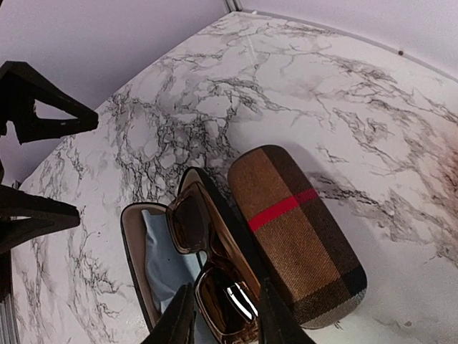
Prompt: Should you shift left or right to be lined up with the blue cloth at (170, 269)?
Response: Left.

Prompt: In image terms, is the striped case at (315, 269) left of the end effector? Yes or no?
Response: No.

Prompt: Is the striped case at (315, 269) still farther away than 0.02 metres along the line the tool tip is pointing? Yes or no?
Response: Yes.

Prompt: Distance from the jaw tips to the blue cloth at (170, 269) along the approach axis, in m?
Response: About 0.076 metres.

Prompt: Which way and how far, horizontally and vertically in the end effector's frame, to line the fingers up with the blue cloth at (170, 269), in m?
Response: 0.045 metres to the left / 0.071 metres down.

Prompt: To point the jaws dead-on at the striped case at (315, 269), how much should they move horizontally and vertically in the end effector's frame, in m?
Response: 0.059 metres to the right / 0.032 metres down.

